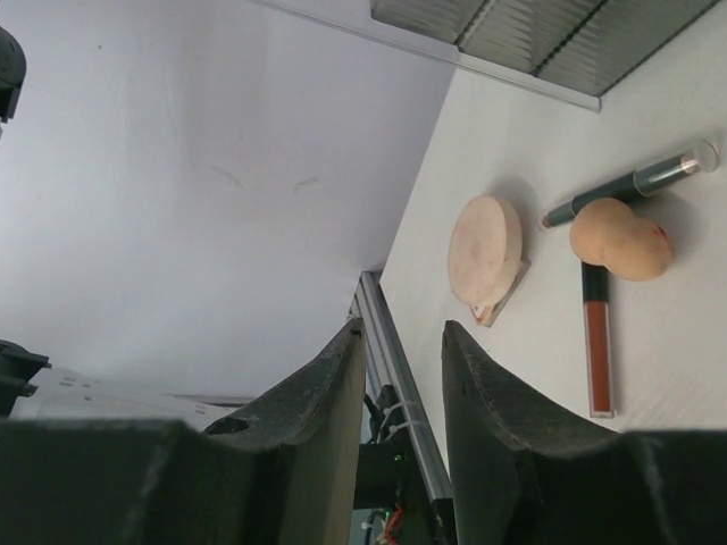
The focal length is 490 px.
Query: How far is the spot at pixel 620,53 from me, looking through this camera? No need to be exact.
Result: 26 centimeters
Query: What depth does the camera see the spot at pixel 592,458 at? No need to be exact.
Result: 4 centimeters
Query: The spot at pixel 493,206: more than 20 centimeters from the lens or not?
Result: yes
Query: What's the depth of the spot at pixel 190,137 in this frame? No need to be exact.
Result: 59 centimeters
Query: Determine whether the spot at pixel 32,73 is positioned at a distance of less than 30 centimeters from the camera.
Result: no
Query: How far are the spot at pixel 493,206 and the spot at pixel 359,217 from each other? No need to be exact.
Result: 34 centimeters
